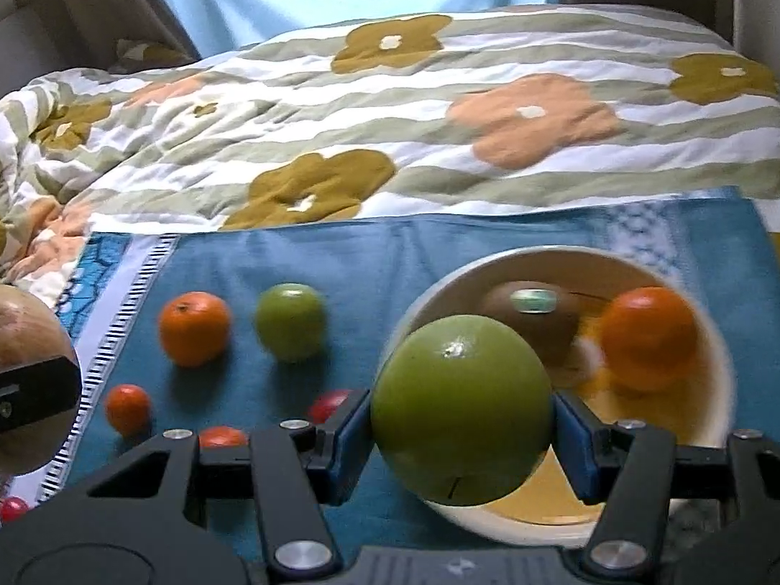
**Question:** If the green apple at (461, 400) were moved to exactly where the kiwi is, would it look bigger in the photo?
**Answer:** No.

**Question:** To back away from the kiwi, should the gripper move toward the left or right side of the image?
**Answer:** Left.

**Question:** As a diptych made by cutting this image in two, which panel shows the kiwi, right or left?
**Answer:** Right.

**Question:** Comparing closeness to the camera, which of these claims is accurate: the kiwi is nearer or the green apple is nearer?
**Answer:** The green apple is nearer.

